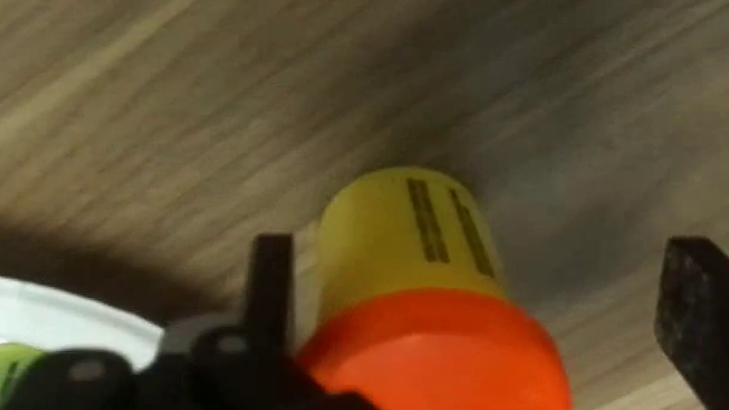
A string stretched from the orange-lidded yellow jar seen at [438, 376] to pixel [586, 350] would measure 8.6 cm.
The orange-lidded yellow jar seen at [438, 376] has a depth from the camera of 15.7 cm.
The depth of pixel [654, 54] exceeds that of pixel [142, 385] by 6.4 cm.
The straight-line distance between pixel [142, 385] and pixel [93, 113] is 8.3 cm.
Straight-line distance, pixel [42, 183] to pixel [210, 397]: 9.9 cm.
